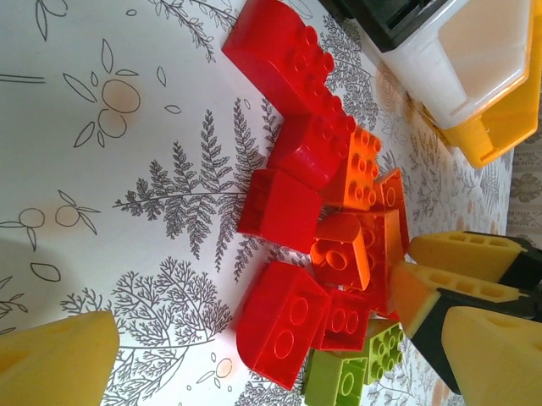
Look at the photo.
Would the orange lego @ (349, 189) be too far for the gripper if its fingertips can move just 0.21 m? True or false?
false
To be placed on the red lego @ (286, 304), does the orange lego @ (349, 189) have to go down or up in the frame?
down
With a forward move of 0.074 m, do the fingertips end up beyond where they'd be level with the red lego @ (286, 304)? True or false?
true
